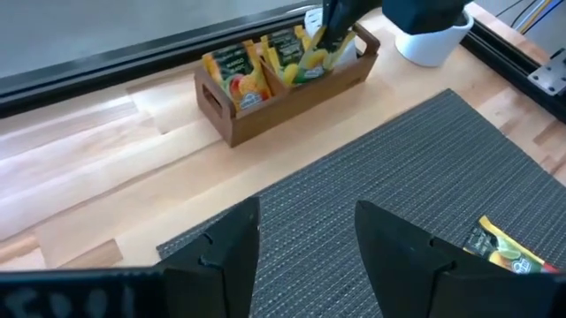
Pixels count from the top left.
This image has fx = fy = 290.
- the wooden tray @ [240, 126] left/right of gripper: left
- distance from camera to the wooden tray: 314 mm
